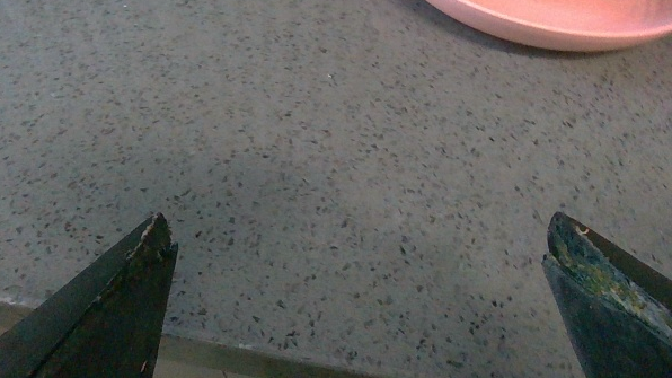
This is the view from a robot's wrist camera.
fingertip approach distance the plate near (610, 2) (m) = 0.19
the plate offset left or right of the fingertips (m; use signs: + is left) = -0.17
